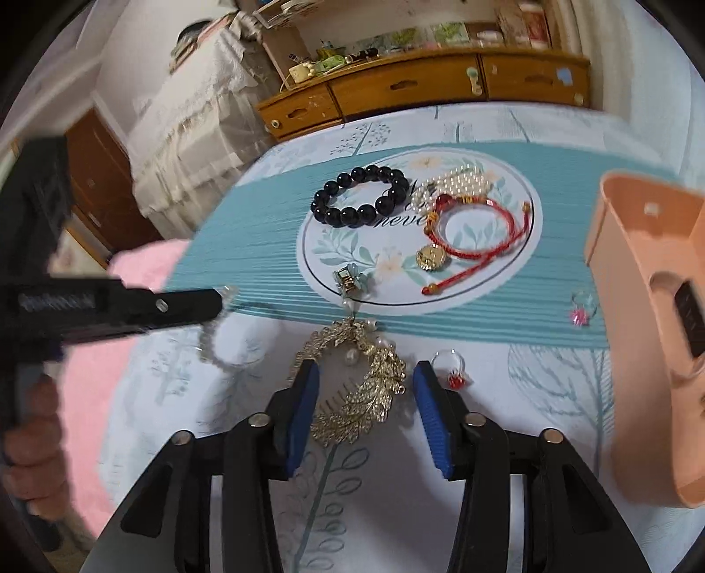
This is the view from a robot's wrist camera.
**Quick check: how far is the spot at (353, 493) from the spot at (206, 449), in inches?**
Looks like 2.7 in.

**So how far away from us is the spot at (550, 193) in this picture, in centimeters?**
Looks like 15.2 cm.

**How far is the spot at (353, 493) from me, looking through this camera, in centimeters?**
About 9.8 cm.

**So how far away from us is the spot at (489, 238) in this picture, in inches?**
The depth is 5.9 in.

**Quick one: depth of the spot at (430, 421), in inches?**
It's about 3.4 in away.

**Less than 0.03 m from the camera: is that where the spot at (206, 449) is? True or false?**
False.

